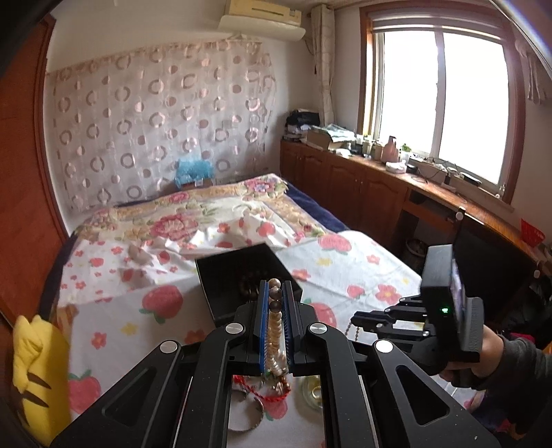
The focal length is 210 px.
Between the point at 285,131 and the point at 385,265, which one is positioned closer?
the point at 385,265

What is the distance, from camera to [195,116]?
1651mm

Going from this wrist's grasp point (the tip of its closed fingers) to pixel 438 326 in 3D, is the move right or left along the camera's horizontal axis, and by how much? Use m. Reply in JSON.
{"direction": "right", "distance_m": 0.145}

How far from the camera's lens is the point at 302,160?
1990mm

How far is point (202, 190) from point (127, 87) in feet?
4.159

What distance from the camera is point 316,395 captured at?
201 millimetres

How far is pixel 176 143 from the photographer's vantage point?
1703 millimetres

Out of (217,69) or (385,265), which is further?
(217,69)

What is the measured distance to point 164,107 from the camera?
1451 mm

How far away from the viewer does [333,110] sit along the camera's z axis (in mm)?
1898

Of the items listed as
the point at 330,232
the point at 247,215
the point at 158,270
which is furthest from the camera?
the point at 330,232

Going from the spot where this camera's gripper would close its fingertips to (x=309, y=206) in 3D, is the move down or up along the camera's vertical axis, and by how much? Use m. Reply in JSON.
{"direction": "up", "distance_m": 0.203}

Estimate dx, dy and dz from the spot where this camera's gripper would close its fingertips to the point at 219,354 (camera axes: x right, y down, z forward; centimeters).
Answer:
(-1.9, 0.7, -6.7)

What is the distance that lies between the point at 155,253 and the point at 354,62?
2.256m

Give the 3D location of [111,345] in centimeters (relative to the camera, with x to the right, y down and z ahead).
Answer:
(-25.2, 17.0, 21.8)

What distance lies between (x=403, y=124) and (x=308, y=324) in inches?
80.94

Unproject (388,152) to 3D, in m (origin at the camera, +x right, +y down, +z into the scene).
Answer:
(0.881, -0.638, 1.404)

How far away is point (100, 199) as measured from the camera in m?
1.499

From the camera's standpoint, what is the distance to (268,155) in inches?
86.66

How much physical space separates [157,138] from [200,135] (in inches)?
16.77

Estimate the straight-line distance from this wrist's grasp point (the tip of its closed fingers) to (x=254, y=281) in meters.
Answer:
0.228

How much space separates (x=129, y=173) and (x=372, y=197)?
6.810 ft

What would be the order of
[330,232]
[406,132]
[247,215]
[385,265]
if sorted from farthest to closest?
[406,132], [330,232], [247,215], [385,265]

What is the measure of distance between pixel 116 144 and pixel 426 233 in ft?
9.047

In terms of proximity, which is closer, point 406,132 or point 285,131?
point 406,132

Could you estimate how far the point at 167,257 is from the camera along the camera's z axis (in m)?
0.792

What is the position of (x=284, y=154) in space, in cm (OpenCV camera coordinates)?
(9.7, -87.8, 220.9)
